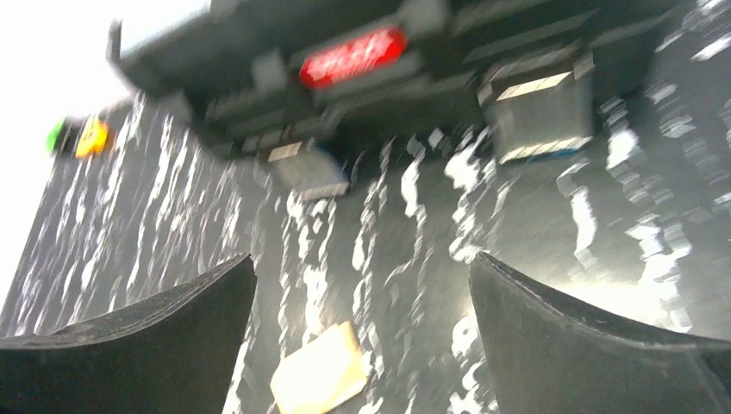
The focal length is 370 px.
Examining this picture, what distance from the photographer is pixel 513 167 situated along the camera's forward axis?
32.5 centimetres

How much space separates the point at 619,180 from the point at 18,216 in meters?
0.993

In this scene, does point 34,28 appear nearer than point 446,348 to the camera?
No

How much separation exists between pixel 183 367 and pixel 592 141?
32.5cm

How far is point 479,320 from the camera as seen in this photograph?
0.136 meters

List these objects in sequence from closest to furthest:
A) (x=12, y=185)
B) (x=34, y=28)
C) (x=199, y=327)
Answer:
(x=199, y=327)
(x=34, y=28)
(x=12, y=185)

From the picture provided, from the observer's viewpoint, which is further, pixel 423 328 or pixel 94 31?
pixel 94 31

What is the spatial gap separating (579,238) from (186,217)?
476 millimetres

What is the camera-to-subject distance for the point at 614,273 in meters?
0.266

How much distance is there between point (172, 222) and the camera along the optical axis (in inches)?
20.94

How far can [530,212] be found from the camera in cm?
30.7

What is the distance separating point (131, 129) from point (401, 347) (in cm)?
63.8

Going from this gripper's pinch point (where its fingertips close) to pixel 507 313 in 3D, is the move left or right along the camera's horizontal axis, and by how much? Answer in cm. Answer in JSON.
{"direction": "right", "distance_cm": 4.3}

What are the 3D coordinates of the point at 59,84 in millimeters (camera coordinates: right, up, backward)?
(-578, 238, -695)

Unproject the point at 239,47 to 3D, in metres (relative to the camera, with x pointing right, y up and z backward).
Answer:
(-0.090, 0.116, -0.264)

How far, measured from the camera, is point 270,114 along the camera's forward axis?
0.308 metres

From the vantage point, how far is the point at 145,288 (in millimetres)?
514

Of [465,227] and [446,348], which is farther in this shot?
[465,227]

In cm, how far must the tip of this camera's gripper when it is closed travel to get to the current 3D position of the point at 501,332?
5.9

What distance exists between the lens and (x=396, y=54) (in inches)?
9.99

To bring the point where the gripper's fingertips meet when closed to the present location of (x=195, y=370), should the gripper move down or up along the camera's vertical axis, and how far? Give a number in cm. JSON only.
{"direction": "down", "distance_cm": 2.2}

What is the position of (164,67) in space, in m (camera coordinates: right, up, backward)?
(-0.157, 0.111, -0.288)

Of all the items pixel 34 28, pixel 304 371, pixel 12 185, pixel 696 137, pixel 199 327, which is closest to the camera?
pixel 199 327

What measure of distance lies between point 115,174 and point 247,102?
0.493 metres

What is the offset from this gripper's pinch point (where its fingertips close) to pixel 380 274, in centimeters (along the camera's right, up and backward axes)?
(1.5, -4.1, -20.4)

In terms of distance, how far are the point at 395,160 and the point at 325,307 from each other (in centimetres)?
16.4

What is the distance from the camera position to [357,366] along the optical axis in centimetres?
32.5
